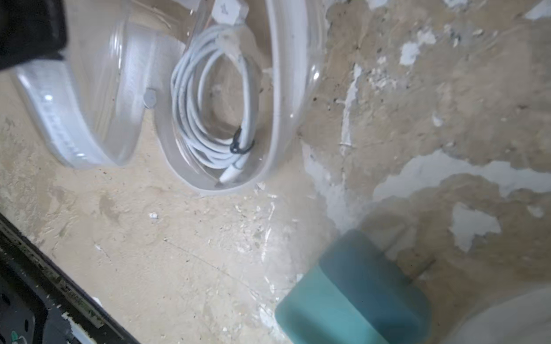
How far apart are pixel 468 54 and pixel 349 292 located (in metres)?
0.09

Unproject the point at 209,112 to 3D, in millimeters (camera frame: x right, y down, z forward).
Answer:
(-35, -29, 161)

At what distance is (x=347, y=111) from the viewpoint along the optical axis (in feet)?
0.43

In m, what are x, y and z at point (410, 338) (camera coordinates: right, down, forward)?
(0.045, 0.052, 0.097)

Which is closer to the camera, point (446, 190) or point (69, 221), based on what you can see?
point (446, 190)

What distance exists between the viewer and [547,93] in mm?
105

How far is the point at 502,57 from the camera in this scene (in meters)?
0.11

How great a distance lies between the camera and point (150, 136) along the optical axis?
17.9 cm

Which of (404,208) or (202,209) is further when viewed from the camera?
(202,209)

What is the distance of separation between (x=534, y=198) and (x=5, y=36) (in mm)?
162

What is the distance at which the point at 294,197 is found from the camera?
5.57 inches

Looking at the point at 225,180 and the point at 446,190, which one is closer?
the point at 446,190

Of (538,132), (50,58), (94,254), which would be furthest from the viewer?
(94,254)

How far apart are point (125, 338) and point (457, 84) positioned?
0.24 meters

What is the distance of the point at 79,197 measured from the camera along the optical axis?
210mm

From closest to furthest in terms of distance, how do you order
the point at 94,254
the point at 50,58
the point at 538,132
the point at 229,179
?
the point at 50,58 < the point at 538,132 < the point at 229,179 < the point at 94,254

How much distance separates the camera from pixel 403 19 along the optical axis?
0.12 meters

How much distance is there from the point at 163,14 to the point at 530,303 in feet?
0.68

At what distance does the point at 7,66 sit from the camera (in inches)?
2.92

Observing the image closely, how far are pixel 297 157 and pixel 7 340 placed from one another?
310mm

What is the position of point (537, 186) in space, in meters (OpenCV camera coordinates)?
(0.089, 0.005, 0.105)

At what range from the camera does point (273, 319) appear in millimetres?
147

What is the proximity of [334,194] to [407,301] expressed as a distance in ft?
0.16
